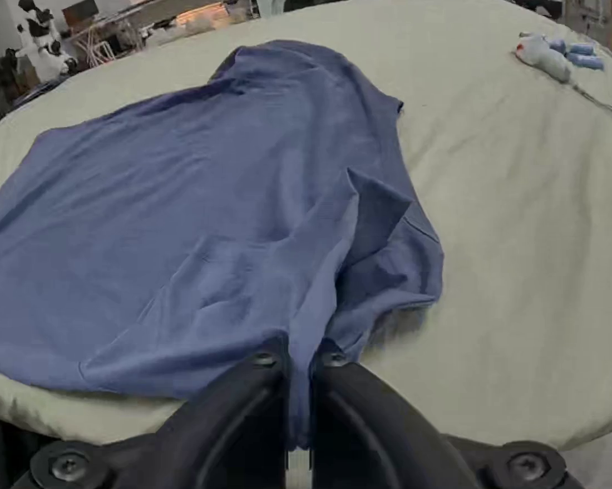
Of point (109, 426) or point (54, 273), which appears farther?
point (54, 273)

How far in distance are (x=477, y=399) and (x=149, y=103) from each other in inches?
21.76

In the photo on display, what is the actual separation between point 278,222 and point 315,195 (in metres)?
0.04

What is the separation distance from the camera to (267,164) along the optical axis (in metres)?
0.29

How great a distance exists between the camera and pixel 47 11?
2.13m

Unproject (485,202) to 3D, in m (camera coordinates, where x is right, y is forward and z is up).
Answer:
(0.133, 0.208, 0.027)

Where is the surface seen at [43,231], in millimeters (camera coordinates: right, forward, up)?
(-318, 298, 4)

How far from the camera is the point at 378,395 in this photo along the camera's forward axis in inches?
3.20

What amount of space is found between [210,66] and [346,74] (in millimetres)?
328

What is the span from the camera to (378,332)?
0.16m

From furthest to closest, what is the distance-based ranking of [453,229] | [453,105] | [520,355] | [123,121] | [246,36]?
[246,36]
[123,121]
[453,105]
[453,229]
[520,355]

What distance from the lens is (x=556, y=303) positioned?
151mm

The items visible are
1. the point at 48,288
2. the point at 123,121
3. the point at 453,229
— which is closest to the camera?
the point at 453,229

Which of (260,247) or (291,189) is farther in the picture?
(291,189)

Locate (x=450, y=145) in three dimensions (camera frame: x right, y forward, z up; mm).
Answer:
(131, 257, 86)

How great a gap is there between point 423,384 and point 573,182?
20.8 cm

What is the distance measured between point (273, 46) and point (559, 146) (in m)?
0.43

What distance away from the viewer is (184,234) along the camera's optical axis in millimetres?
254

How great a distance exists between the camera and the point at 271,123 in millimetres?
340

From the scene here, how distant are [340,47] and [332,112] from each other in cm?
25.3

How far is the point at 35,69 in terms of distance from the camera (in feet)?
10.13

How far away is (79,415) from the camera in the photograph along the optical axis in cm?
16.2

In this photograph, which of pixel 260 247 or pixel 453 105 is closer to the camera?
pixel 260 247
